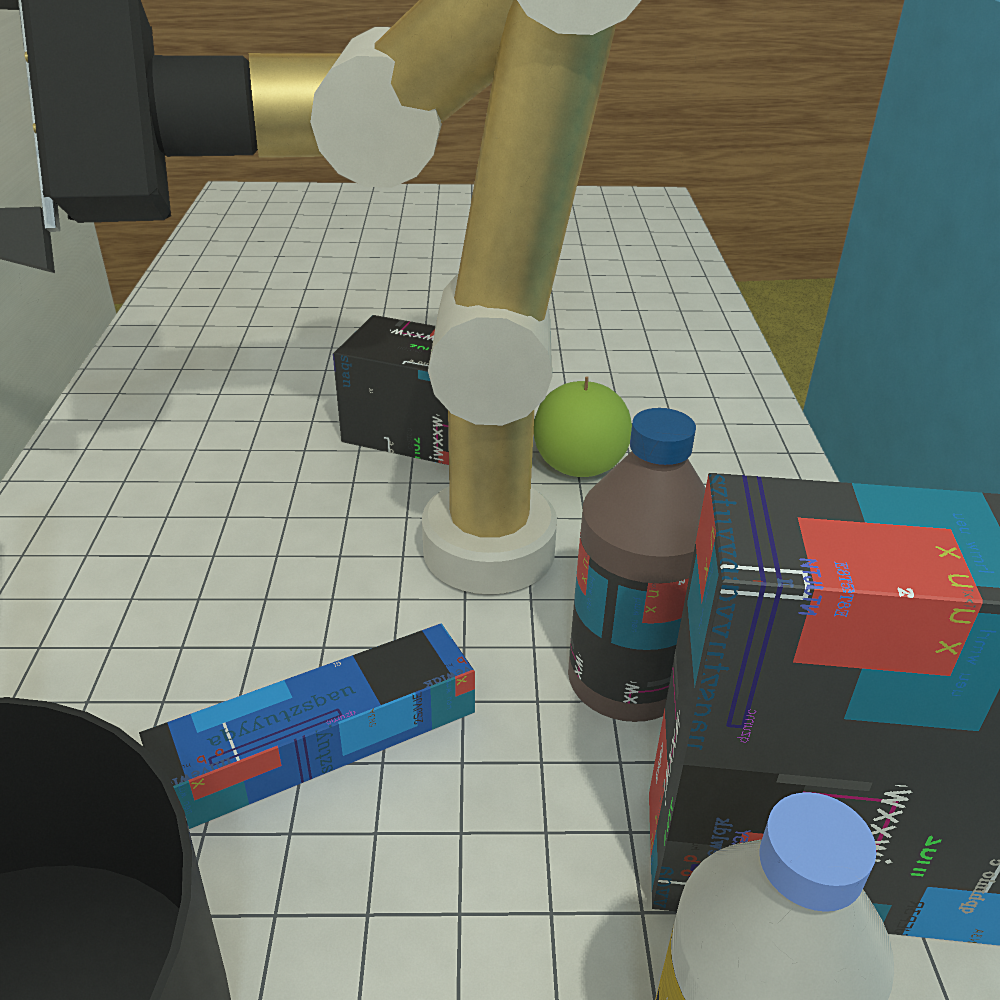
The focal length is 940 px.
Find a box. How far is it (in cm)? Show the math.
Location: (312, 723)
Edge pixels: (295, 676), (333, 769)
Span in the image = √((333 − 295)² + (769 − 676)²) = 100 px
True span ≈ 5.2 cm
Depth = focal length × true span / span in the image = 940 × 5.2 / 100 = 48.9 cm
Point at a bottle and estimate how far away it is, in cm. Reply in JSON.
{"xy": [635, 570], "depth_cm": 45.9}
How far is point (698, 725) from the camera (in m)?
0.357
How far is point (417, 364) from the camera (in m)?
0.682
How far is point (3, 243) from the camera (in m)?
0.482
